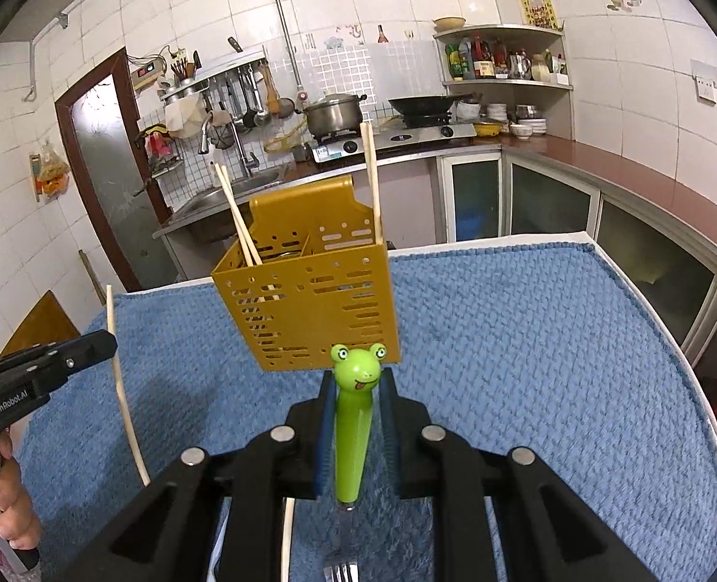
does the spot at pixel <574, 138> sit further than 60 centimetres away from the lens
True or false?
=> True.
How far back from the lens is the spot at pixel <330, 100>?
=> 103.7 centimetres.
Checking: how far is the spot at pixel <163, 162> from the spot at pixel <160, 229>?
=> 47.4 centimetres.
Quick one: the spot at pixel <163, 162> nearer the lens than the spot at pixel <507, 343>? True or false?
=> False.
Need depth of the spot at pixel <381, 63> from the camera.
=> 127.3 centimetres.
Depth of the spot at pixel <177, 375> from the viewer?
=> 32.1 centimetres.
